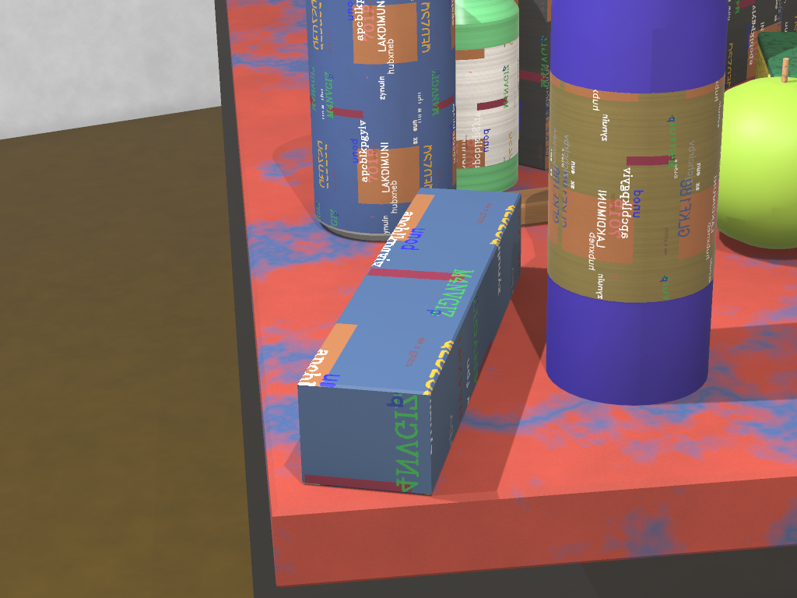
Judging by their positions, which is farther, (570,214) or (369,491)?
(570,214)

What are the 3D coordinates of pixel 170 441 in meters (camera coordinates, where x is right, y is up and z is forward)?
(-0.356, -0.222, 2.581)

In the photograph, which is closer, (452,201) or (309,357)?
(309,357)

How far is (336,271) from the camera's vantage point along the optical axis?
2.346 ft

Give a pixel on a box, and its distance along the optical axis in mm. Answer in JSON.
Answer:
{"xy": [411, 345], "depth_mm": 554}

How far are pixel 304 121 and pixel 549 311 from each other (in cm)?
34.9

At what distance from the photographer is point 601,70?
54.8 cm

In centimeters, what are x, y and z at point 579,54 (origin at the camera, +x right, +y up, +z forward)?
(6.0, 8.1, 55.2)

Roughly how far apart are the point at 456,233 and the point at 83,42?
355.2 cm

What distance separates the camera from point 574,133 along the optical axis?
0.563 metres

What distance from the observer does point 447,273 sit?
611mm

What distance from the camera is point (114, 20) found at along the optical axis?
407.4 cm

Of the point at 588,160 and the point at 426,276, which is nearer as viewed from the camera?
the point at 588,160

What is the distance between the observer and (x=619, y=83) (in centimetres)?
54.7

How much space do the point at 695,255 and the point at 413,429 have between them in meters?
0.124

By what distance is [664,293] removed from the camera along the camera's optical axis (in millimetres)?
576

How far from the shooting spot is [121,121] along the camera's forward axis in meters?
4.167

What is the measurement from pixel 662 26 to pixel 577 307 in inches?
4.16
